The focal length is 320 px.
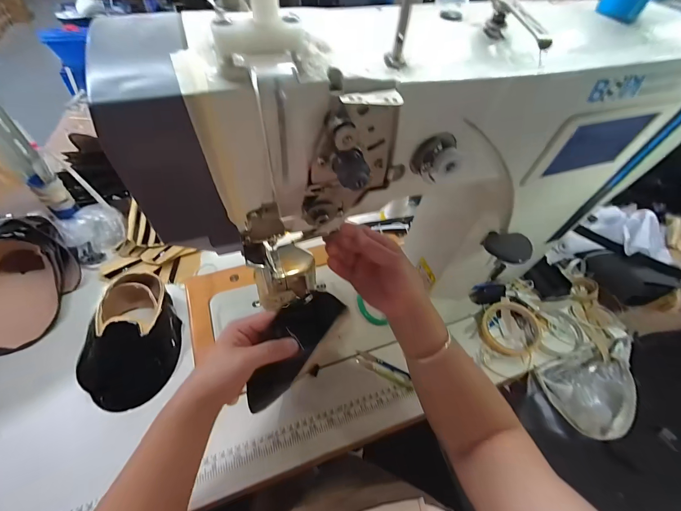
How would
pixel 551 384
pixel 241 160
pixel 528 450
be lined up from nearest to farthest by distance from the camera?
pixel 241 160 → pixel 528 450 → pixel 551 384

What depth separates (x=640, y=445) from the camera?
1.093 metres

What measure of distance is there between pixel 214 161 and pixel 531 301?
1.871 feet

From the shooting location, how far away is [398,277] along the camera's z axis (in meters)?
0.355

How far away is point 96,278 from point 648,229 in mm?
995

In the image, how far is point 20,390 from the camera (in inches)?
18.58

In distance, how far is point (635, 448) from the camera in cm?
109.8

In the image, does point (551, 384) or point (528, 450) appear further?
point (551, 384)

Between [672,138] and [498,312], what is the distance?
323 millimetres

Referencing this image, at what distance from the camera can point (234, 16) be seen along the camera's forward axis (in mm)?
166

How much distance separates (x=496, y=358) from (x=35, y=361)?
0.723 meters

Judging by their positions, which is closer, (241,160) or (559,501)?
(241,160)

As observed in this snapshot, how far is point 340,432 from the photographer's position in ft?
1.435

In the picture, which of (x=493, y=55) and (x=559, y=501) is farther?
(x=559, y=501)

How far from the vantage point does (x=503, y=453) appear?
0.331m

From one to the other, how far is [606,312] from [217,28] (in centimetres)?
70.7

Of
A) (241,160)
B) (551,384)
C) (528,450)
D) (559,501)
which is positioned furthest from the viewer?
(551,384)

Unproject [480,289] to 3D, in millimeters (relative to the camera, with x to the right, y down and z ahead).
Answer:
(250, 60, 566)

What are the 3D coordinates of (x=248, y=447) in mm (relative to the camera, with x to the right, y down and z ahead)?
(-121, 252, 417)

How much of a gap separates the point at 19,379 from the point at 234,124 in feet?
1.850

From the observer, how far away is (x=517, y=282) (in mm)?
605

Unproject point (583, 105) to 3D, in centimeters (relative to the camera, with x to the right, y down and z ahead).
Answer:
(20.2, -12.4, 26.4)

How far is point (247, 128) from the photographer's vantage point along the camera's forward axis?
7.84 inches
